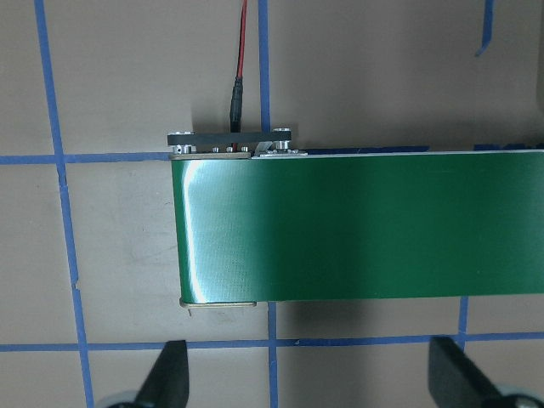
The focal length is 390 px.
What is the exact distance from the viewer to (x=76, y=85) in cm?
43.6

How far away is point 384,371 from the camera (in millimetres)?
508

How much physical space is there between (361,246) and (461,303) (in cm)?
18.9

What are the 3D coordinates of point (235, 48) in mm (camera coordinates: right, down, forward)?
(-43, -171, 430)

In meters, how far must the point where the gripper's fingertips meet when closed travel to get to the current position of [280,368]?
0.38

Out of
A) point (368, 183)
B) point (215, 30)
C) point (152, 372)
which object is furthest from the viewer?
point (215, 30)

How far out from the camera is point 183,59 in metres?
0.43

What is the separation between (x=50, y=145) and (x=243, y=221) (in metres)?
0.25

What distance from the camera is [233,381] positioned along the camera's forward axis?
51.0 cm

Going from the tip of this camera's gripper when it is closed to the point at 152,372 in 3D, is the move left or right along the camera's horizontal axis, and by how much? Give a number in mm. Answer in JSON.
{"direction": "left", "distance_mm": 50}

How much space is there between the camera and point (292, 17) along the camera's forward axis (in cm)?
42.4

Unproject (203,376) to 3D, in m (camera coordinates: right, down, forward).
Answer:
(-0.091, 0.220, 0.508)

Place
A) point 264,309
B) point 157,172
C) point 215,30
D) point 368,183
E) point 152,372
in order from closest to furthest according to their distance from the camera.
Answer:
point 152,372 < point 368,183 < point 215,30 < point 157,172 < point 264,309

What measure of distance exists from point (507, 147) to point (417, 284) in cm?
19.6

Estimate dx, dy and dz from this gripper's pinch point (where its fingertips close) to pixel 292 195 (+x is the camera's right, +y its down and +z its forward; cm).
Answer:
(0.6, -6.7, 22.9)

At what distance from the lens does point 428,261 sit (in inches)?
15.82

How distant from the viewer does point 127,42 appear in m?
0.43

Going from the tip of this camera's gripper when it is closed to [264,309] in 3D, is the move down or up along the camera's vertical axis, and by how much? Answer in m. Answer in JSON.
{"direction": "down", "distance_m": 0.072}

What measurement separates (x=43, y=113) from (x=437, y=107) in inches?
17.41

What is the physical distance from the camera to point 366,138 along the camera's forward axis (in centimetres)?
45.0

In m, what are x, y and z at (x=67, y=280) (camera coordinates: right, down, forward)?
(-0.253, 0.091, 0.481)

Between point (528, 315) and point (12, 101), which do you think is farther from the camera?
point (528, 315)

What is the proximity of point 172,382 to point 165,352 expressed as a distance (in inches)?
0.53

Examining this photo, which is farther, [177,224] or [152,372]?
[177,224]

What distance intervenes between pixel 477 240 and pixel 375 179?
123 mm

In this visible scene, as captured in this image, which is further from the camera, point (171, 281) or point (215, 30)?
point (171, 281)

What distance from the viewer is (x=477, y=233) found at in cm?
39.7
